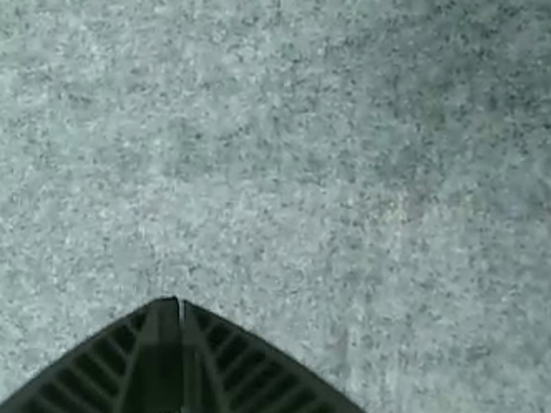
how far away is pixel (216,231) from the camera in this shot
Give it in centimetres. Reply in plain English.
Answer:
The distance between the lens and pixel (216,231) is 25 cm.
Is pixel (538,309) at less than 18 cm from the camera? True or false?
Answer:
False
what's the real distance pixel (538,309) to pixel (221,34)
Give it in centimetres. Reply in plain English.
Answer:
Measured in 3D, the distance from pixel (538,309) to pixel (221,34) is 13 cm.
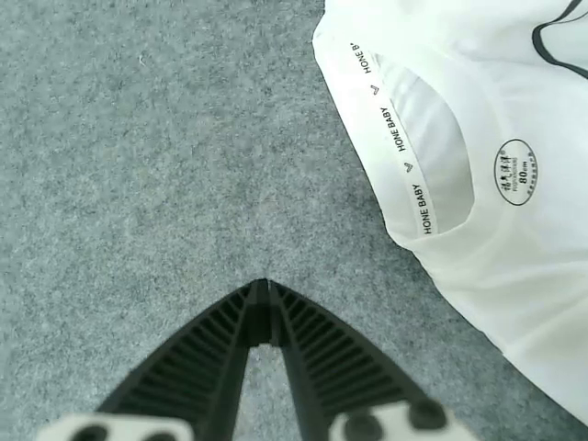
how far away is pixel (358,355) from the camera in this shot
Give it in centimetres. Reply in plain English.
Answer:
The distance between the lens and pixel (358,355) is 10 cm.
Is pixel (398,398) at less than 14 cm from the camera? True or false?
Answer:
True
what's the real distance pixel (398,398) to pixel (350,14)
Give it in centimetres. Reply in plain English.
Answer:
Measured in 3D, the distance from pixel (398,398) to pixel (350,14) is 22 cm.
